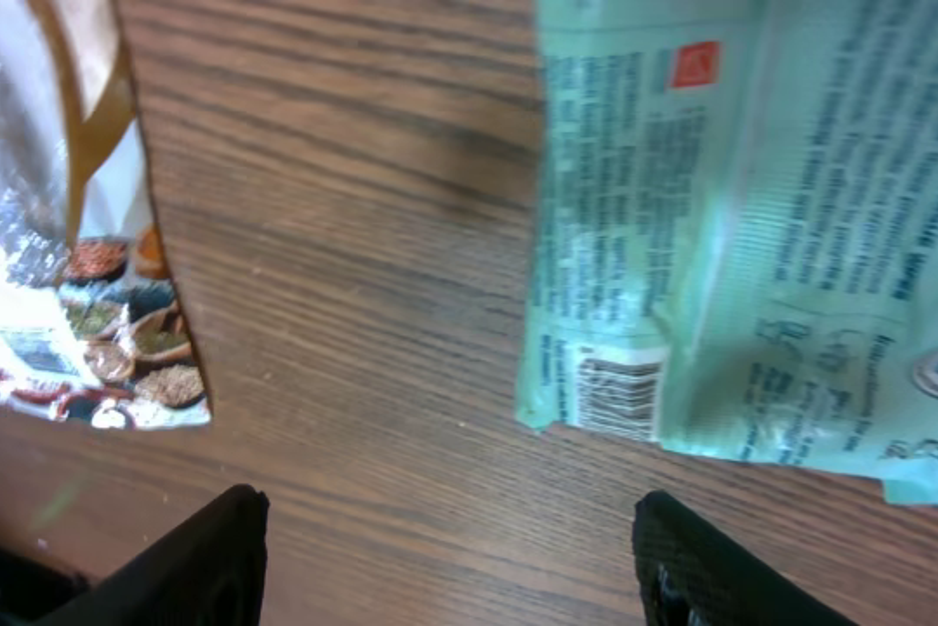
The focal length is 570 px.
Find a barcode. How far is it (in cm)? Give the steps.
Location: (617, 385)
Endpoints: (579, 392), (653, 402)
Apparent span = √((653 - 579)² + (402 - 392)²) = 75 px
Physical span ≈ 1.3 cm
Distance from the camera = focal length · physical span / apparent span = 570 · 1.3 / 75 = 9.9 cm
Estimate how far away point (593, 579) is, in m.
0.17
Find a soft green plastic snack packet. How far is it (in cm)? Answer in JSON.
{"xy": [775, 322], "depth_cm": 8.2}
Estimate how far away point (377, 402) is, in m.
0.16
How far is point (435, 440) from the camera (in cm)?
15.7
